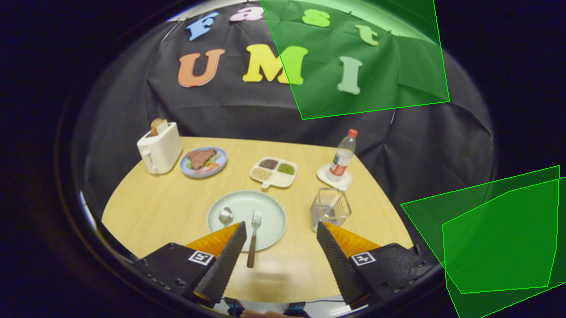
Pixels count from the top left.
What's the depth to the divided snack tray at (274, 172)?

52.2 centimetres

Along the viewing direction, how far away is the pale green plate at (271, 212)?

36.8 centimetres

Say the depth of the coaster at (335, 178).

52.0 centimetres

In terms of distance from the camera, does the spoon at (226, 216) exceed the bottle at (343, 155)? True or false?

false

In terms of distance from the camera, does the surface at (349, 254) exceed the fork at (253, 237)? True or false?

false

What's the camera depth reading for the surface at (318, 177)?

55.0 centimetres

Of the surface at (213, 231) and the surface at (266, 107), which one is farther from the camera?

the surface at (266, 107)

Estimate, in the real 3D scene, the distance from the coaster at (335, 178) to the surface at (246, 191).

32.4 centimetres

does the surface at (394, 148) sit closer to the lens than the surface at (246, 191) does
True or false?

false

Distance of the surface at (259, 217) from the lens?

34.9 centimetres

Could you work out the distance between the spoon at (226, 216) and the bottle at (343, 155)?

42.0 centimetres

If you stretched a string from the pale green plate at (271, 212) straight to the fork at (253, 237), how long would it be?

10.4 centimetres

